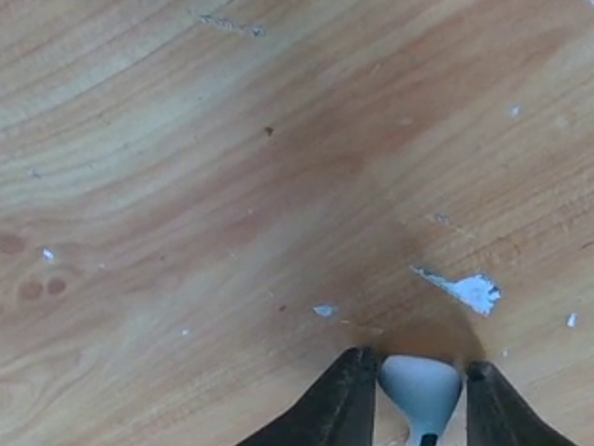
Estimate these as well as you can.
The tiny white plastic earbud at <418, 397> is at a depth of 14.5cm.
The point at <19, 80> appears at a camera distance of 12.6cm.
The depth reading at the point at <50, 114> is 12.8cm.
